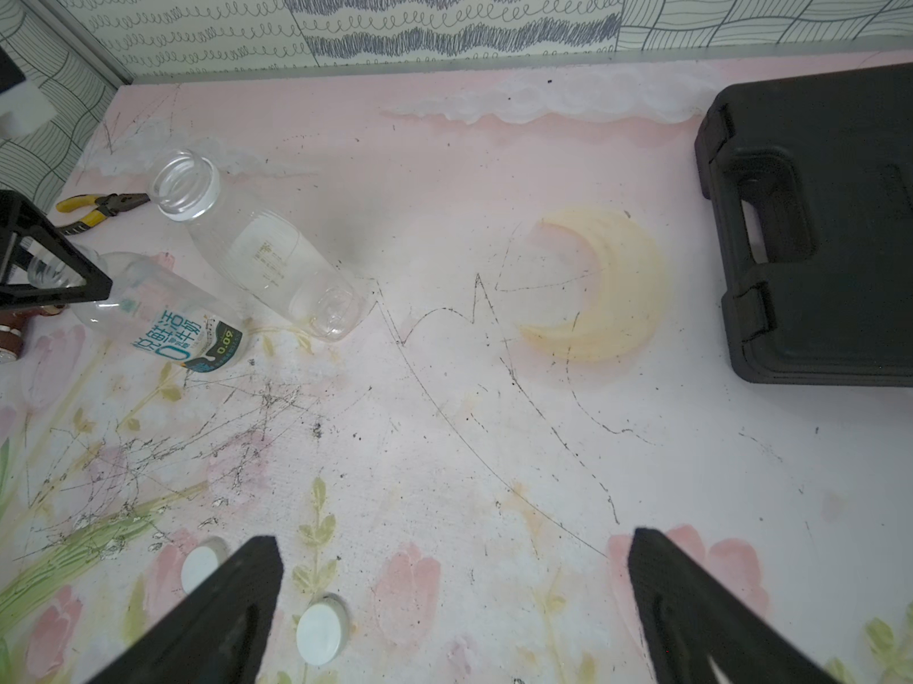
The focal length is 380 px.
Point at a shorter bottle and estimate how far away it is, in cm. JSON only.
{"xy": [156, 314], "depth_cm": 31.1}
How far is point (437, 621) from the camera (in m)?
0.30
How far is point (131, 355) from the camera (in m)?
0.45
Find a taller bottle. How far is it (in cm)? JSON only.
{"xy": [247, 240], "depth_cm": 26.1}
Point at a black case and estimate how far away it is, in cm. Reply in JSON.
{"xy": [860, 158], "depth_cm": 28.1}
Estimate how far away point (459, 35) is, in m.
0.49
